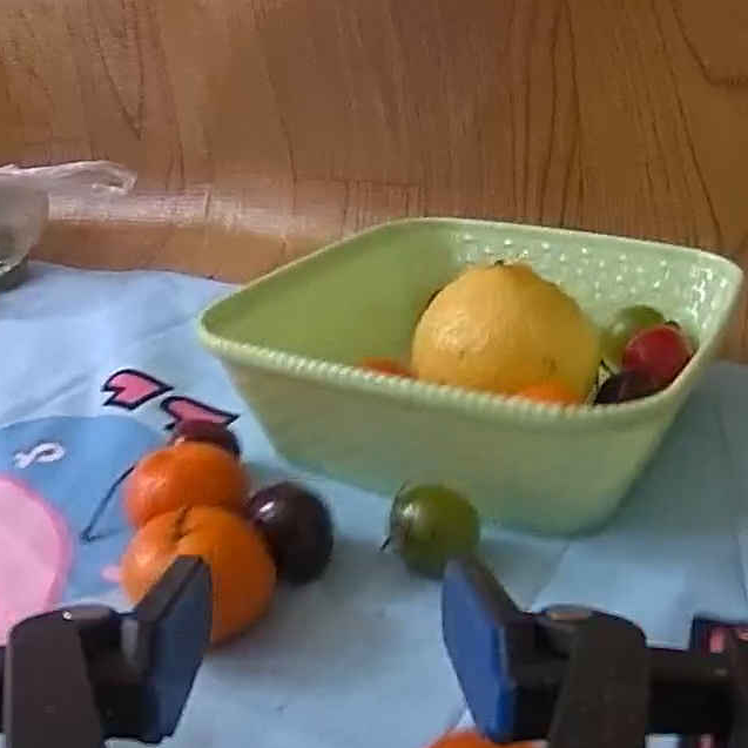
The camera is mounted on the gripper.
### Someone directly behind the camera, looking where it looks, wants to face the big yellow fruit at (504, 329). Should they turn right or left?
Right.

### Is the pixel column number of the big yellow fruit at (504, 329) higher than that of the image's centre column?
Yes.

